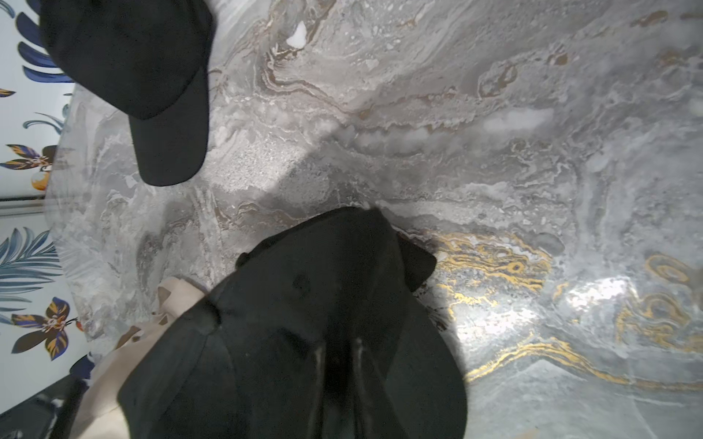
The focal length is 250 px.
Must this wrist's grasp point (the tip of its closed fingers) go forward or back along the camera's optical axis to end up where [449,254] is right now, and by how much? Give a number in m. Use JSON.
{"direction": "forward", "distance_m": 0.080}

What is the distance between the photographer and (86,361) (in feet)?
1.984

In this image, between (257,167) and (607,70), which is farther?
(257,167)

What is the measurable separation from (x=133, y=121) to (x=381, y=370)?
0.406 meters

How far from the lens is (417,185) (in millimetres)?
181

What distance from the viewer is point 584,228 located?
0.140m

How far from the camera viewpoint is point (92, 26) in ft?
0.709

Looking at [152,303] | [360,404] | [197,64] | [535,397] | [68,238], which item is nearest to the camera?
[360,404]

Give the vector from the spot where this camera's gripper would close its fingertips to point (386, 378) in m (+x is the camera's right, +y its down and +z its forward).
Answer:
(0.026, 0.039, 0.049)

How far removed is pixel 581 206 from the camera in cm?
13.9

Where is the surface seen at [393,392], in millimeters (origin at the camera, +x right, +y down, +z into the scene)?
(31, 98, 145)

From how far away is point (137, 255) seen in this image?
15.83 inches

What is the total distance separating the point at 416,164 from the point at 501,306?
0.106 meters

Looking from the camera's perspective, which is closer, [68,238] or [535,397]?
[535,397]

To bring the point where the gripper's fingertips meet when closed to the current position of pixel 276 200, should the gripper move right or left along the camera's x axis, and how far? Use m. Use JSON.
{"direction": "left", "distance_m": 0.065}

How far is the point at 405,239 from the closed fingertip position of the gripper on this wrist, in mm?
111

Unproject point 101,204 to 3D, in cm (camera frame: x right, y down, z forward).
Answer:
(-43.5, -1.7, 44.7)

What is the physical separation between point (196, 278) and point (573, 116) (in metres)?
0.397

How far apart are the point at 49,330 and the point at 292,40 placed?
2.782 ft

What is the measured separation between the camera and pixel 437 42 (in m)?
0.165

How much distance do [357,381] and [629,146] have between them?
175 mm

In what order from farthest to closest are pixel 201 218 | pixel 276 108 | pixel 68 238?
pixel 68 238
pixel 201 218
pixel 276 108

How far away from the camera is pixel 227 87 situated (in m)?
0.264

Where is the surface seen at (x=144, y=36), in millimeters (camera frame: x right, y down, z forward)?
(-175, -149, 219)

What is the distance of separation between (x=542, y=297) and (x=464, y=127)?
111 millimetres

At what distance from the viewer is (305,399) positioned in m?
0.065

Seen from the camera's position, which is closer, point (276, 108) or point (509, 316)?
point (509, 316)
